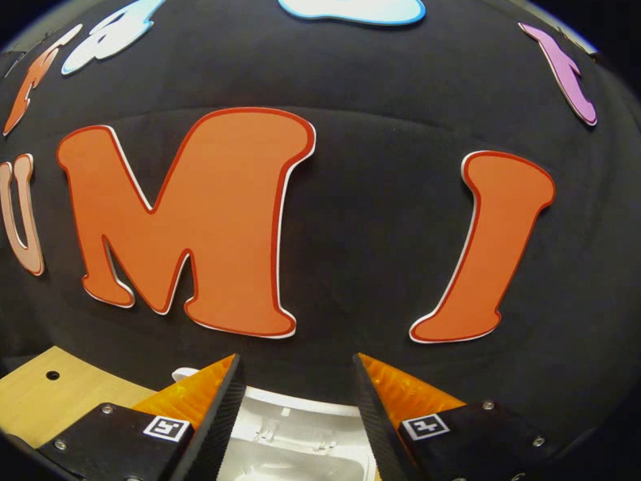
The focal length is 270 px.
How far away does the surface at (484, 308) sit from the point where this was shot? Answer: 11.4 inches
How far away does the surface at (185, 70) sit from the point where this was shot? Answer: 7.5 inches
How far away does the surface at (442, 295) sit from the point where this was shot? Answer: 11.1 inches
How far away does the surface at (278, 117) sit from the point where this was shot? Answer: 8.3 inches
How far away does the surface at (171, 346) sit from the point where this was shot? Answer: 12.8 inches
How far away does the surface at (214, 210) sit from the point where this was shot? Answer: 9.4 inches
How far do you reckon the surface at (278, 117) is from the surface at (442, 295)? Answer: 11.1 inches
What's the depth of the surface at (312, 378) in this frame? Answer: 13.4 inches
